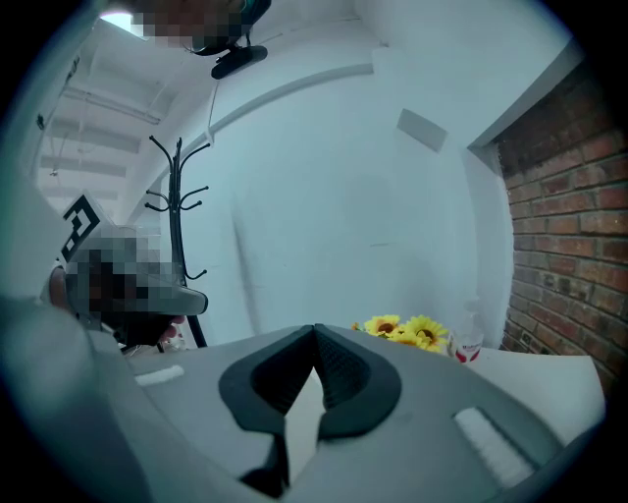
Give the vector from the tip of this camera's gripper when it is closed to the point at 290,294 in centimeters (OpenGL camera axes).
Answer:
(-12.0, -18.2, -67.1)

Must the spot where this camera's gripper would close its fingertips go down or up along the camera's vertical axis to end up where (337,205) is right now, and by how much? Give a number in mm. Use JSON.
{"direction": "up", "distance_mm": 266}

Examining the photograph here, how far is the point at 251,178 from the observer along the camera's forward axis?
806 mm

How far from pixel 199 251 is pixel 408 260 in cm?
137.4

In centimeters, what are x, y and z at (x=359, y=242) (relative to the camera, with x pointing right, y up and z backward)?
(20.7, 4.0, -66.4)

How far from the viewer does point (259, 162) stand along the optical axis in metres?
0.786

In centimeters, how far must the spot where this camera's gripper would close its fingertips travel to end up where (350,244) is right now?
60.1

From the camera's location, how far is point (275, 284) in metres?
0.803

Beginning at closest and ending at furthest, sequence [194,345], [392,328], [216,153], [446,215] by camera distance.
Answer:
[392,328] → [446,215] → [216,153] → [194,345]

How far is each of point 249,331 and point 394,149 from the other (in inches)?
53.59

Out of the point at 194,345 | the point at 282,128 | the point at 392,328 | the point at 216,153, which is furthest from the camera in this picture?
the point at 194,345

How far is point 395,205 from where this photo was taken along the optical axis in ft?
1.990

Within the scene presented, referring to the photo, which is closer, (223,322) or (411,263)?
(411,263)

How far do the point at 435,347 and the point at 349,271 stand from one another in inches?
19.46

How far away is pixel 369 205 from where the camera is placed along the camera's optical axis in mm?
640

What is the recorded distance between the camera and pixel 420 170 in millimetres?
557

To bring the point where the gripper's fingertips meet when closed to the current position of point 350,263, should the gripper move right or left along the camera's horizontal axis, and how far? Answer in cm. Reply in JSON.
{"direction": "right", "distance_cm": 17.7}

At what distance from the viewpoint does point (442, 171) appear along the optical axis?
522mm

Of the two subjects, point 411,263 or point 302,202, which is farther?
point 302,202

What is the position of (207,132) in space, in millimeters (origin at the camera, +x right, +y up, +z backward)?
(-853, 948, -839)

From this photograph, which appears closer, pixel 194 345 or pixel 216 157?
pixel 216 157

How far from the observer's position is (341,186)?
2.194ft

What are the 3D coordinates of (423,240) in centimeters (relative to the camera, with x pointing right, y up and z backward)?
(49.0, 4.8, -57.9)

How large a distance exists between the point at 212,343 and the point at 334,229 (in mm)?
1416

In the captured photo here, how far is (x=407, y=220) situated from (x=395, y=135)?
441 mm

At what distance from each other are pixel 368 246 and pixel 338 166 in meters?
0.414

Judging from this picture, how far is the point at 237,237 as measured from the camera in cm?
85.9
